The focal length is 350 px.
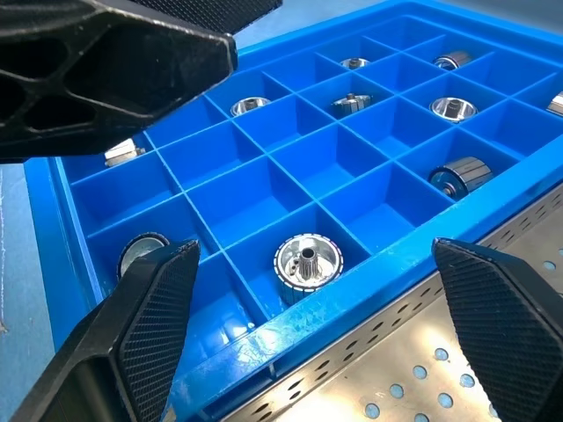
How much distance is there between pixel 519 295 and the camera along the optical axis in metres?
0.067

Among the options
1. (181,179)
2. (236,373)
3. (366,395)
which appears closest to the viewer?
(236,373)

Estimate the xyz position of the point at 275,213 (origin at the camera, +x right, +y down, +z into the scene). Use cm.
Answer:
(0.0, 0.2, 23.6)

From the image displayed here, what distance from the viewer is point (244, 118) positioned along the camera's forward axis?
260 millimetres

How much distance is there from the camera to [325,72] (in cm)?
31.9

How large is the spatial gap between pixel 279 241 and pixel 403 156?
9.6cm

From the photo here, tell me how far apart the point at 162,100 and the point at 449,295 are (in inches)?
3.41

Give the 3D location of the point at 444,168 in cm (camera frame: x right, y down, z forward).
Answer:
(10.3, -2.6, 21.0)

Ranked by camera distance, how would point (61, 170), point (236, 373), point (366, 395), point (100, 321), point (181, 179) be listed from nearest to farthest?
point (100, 321), point (236, 373), point (366, 395), point (61, 170), point (181, 179)

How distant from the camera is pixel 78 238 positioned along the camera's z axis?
0.181m

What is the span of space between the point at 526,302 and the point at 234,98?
0.903ft

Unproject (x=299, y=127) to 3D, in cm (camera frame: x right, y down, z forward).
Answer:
(2.0, -6.8, 28.6)

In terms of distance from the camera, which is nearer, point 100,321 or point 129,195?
point 100,321

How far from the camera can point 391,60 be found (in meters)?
0.308

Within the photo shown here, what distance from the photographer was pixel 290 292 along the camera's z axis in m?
0.177

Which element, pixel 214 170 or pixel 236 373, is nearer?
pixel 236 373

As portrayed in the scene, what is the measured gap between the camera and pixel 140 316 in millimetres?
64

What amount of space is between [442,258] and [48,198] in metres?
0.191

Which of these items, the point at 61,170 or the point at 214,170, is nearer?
the point at 61,170

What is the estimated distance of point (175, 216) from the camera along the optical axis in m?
0.211

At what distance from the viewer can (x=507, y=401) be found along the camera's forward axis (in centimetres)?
6.9

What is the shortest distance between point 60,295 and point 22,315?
95mm

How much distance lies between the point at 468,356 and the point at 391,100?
8.58 inches
